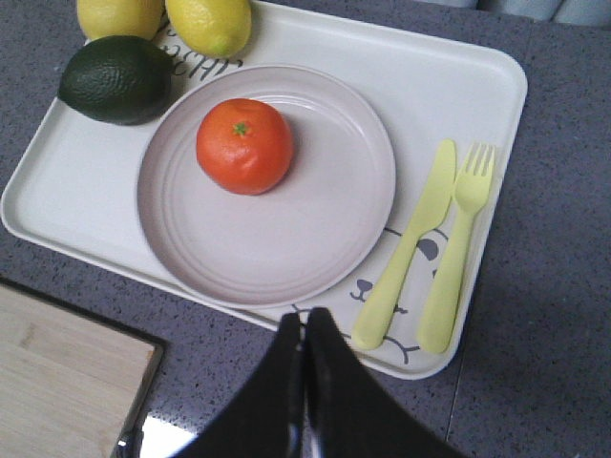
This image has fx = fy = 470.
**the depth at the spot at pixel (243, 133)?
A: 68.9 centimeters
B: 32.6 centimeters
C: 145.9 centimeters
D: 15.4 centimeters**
B

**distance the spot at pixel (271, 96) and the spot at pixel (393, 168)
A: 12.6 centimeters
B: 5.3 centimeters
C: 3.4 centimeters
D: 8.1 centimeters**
A

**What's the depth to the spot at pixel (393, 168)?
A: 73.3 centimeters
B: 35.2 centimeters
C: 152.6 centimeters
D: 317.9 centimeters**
B

